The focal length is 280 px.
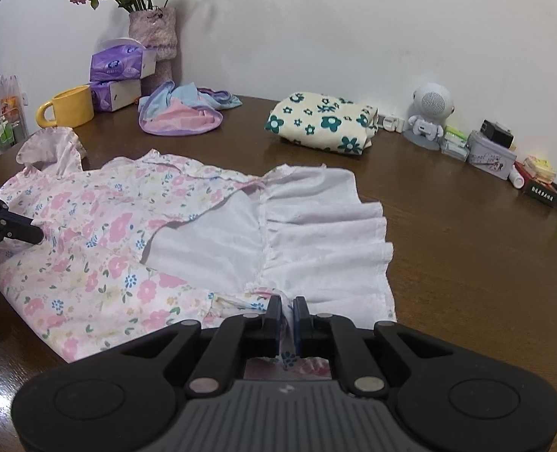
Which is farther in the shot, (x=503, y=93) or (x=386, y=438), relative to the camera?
(x=503, y=93)

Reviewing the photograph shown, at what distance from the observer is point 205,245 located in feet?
0.730

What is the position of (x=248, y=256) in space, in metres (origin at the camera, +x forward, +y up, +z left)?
(0.218, -0.024, 0.023)

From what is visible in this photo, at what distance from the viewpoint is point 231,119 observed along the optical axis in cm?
48.6

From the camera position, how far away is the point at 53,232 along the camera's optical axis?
0.646ft

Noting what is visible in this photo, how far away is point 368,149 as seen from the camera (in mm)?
433

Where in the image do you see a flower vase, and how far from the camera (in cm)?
(154, 35), 51.9 cm

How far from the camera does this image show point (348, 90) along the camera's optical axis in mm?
558

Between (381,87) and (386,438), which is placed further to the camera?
(381,87)

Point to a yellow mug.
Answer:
(67, 107)

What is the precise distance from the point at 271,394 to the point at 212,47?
0.755 m

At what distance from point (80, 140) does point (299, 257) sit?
459 millimetres

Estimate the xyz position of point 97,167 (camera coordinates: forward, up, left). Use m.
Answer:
(0.328, 0.083, 0.250)

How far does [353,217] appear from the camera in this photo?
0.248 m

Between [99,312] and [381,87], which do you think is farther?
[381,87]

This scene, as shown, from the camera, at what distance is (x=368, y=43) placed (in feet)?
1.578

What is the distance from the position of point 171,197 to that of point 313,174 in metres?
0.148

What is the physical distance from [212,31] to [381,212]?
634 mm

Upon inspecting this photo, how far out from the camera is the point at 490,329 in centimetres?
17.9
